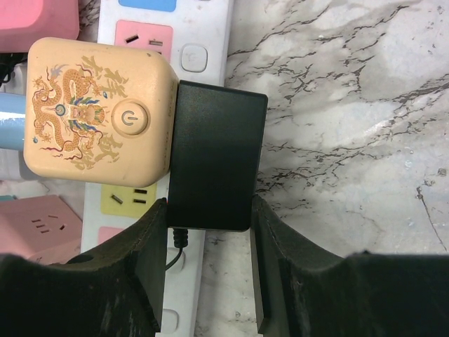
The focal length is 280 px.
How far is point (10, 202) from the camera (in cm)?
21.9
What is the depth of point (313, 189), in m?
0.174
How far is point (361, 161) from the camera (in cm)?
16.3
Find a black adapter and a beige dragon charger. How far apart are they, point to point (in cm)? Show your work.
Black adapter: pixel (219, 119), depth ≈ 12.8 cm
Beige dragon charger: pixel (102, 100), depth ≈ 10.6 cm
Gap in the image plane ≈ 4.5 cm
Depth gap = 12.8 - 10.6 = 2.2 cm
Straight-line distance = √(gap in the image plane² + depth gap²) = √(4.5² + 2.2²) = 5.0 cm
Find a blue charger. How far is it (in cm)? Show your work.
Position in the image: (12, 104)
Edges: (12, 94), (12, 149)
Apparent size = 149 - 94 = 55 px
True size ≈ 2.7 cm
Depth = focal length × true size / apparent size = 280 × 2.7 / 55 = 13.7 cm
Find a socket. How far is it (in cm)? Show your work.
Position in the image: (133, 34)
Edges: (115, 37), (171, 44)
Apparent size = √((171 - 115)² + (44 - 37)²) = 56 px
True size ≈ 3.4 cm
Depth = focal length × true size / apparent size = 280 × 3.4 / 56 = 17.0 cm
